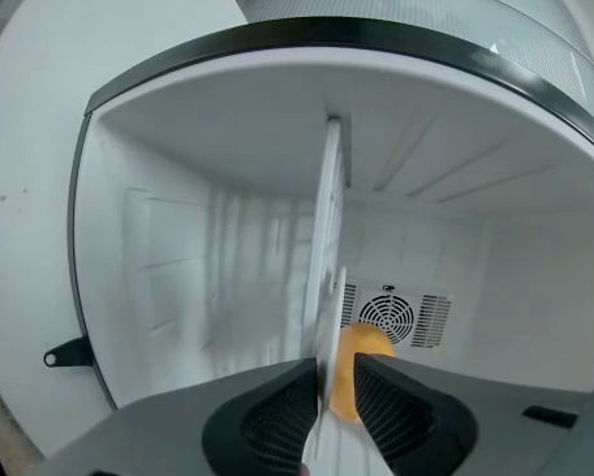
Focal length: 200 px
Check whether the distance from the camera to the spot at 289,224 exceeds 10 cm.
=> Yes
What distance separates the spot at 375,140 from the spot at 451,267 in cm? Digits only.
=> 22.6
How far is the spot at 345,248 from where the picture was taken in cm? Digits only.
=> 26.1
Compare the spot at 375,140 with the spot at 386,311: which one is closer to the camera?
=> spot at 375,140
The spot at 325,202 vs the spot at 451,267, which is nearer the lens?
=> spot at 325,202
